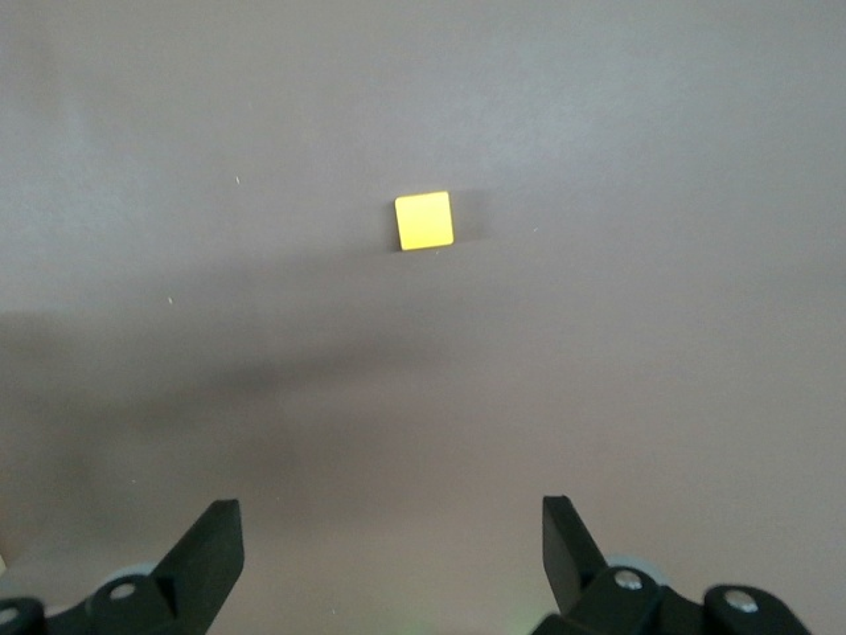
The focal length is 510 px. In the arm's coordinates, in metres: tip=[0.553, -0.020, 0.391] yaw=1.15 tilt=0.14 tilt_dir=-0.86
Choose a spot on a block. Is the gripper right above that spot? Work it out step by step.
Block: pixel (424, 221)
Going straight down, the gripper lands at: (434, 286)
Error right in the picture ≈ -0.006 m
Error up in the picture ≈ 0.071 m
Picture right, in the arm's axes = (cos(yaw), sin(yaw)) = (cos(1.15), sin(1.15)) = (0.408, 0.913)
Picture up, in the arm's axes = (-sin(yaw), cos(yaw)) = (-0.913, 0.408)
Move = error right × picture right + error up × picture up = -0.006 × (0.408, 0.913) + 0.071 × (-0.913, 0.408) = (-0.067, 0.023) m
Goal = tip + move = (0.553, -0.020) + (-0.067, 0.023) = (0.486, 0.003) m
Length of the move = √((-0.067)² + 0.023²) = 0.071 m
Lined up (within 0.02 m)? 0.071 ≥ 0.02, so no
